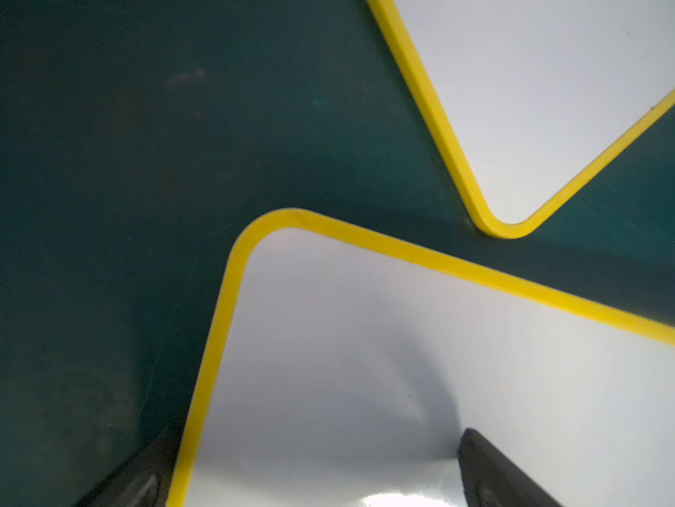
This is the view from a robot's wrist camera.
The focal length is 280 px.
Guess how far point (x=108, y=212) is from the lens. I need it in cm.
Point (x=108, y=212) sits about 8.1 centimetres away.
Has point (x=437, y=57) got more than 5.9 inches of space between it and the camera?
Nope
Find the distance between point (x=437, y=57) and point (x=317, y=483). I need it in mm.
The distance is about 145 millimetres.
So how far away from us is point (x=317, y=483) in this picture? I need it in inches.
Maybe 3.7 inches.
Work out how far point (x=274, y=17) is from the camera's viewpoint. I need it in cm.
Roughly 9.4 centimetres from the viewpoint.
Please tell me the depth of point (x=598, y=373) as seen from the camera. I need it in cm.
Roughly 11.7 centimetres from the viewpoint.
